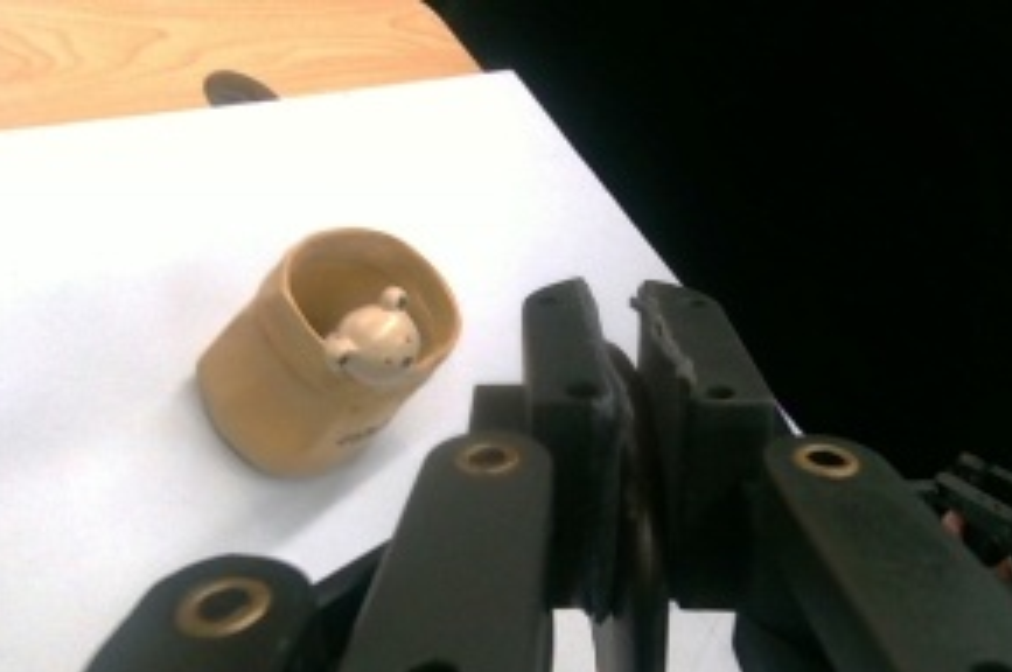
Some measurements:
What would the cup located at (320,358) measure tip to tip (metres)? Answer: Around 0.108 m.
Check whether the cup located at (320,358) measures more than 0.1 m from side to side. Answer: No.
camera to the cup located at (320,358) distance pls
In metres, please. Answer: Around 0.264 m.
